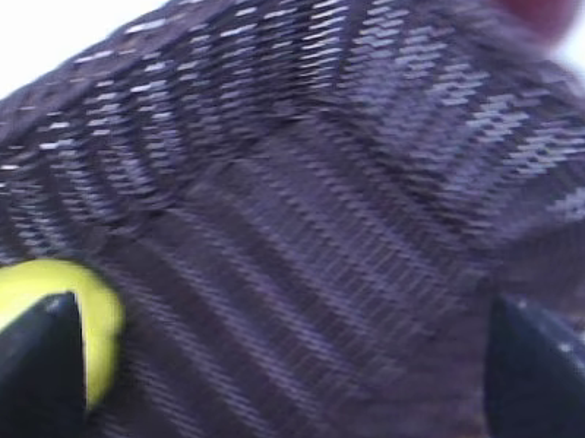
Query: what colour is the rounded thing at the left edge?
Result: bright yellow-green
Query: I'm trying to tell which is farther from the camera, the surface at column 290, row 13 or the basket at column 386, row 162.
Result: basket at column 386, row 162
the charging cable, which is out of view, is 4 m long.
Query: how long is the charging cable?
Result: the charging cable is 4 m long.
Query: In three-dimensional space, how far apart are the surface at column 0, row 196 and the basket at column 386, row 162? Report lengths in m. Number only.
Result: 0.195
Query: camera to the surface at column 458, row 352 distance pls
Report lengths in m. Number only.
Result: 0.307
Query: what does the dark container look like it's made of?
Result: woven or mesh-like material
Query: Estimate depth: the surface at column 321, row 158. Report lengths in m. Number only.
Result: 0.379
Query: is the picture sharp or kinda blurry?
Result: it's pretty blurry and soft, especially toward the right side.
